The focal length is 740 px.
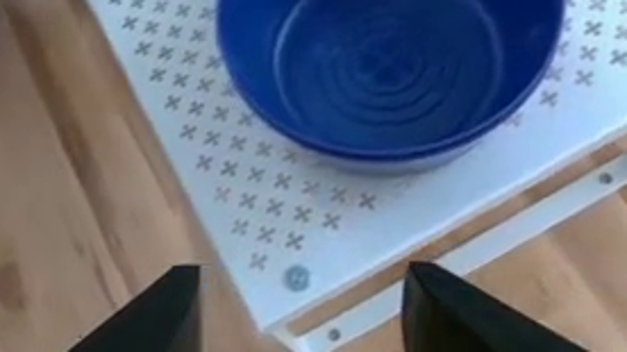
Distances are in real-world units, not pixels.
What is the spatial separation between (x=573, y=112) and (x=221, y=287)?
220mm

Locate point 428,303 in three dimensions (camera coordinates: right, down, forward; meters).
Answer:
(0.014, 0.016, 0.093)

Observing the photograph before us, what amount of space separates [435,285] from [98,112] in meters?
0.412

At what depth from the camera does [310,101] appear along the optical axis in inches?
11.43

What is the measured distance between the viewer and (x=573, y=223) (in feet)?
1.349

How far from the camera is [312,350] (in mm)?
400

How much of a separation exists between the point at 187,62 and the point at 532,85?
149 mm

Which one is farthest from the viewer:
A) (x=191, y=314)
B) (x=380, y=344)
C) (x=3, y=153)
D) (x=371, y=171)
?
(x=3, y=153)

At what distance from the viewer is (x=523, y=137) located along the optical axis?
287 mm

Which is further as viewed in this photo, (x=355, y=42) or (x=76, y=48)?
(x=76, y=48)

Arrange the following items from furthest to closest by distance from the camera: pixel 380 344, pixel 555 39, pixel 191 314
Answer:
pixel 380 344
pixel 555 39
pixel 191 314

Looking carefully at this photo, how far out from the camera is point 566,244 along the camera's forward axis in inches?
16.07

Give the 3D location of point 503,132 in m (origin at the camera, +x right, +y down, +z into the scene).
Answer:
(0.071, -0.017, 0.289)

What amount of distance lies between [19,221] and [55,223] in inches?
1.01

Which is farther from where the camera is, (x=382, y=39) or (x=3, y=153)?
(x=3, y=153)

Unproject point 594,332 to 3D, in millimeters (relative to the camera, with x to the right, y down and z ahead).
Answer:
(141, 80, 390)

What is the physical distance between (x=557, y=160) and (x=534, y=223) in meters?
0.137

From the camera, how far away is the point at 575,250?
406 millimetres

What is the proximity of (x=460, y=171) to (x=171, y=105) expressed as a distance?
0.122 m

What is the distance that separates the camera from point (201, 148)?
0.987 feet

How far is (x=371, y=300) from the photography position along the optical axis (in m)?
0.406

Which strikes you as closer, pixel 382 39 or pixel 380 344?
pixel 382 39

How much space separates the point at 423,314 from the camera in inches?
3.77
